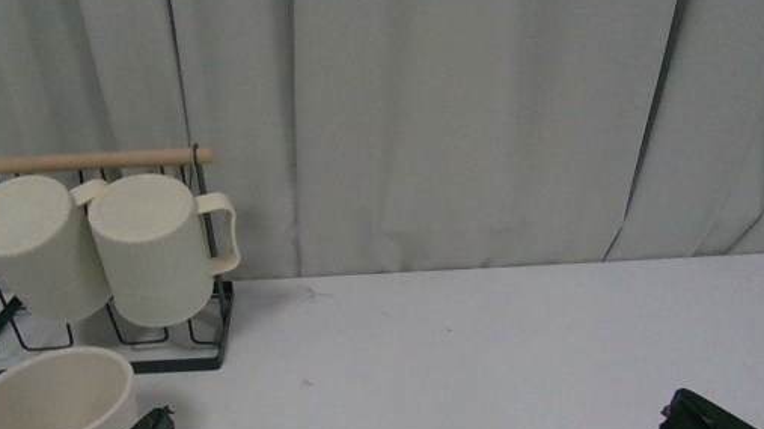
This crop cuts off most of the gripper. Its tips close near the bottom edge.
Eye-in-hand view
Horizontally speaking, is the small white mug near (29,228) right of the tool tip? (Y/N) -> N
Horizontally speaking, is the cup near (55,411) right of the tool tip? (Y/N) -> N
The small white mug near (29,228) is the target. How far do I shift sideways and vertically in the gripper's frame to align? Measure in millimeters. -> left by 234 mm, down by 113 mm
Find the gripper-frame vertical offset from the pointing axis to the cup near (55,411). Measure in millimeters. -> down by 220 mm
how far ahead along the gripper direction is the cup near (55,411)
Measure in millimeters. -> roughly 236 mm
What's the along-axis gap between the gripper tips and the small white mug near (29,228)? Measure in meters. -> roughly 0.308 m
